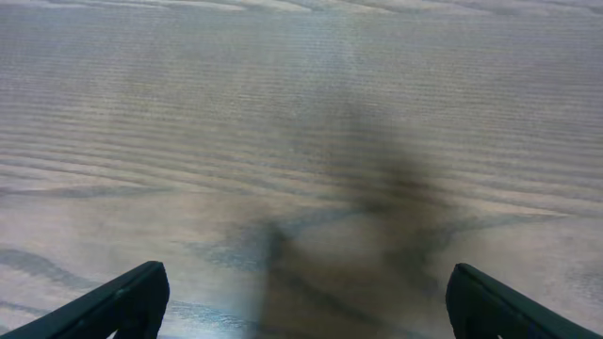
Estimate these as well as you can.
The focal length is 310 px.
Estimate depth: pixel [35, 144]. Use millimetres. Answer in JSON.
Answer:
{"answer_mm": 228}
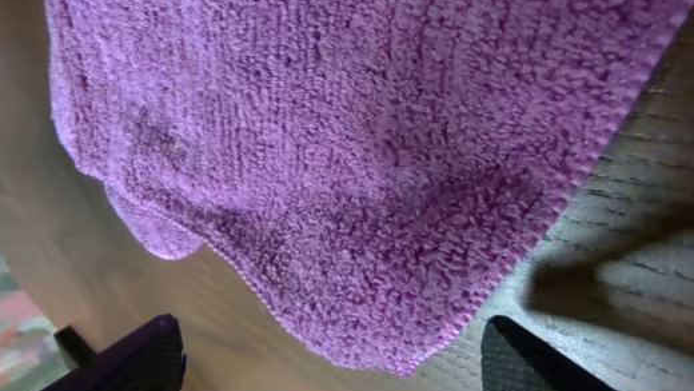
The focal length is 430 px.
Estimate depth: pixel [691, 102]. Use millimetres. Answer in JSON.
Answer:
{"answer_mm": 68}
